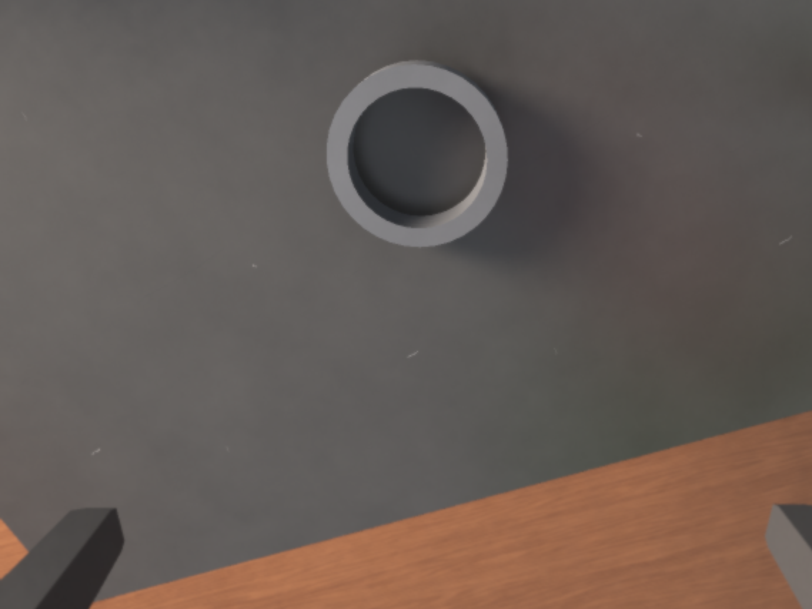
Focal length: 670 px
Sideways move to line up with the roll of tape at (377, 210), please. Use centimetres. Measured sideways from the fingers, the position of the roll of tape is 4.0cm left.
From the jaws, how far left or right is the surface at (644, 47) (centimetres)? The sideways correction needed to align the end effector with the surface at (644, 47) is 10.7cm right.
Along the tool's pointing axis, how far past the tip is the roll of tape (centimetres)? In the pointing direction, the distance still to close between the jaws and the roll of tape is 29.5cm.
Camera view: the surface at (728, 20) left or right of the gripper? To bring the tool in line with the surface at (728, 20), nudge it right.
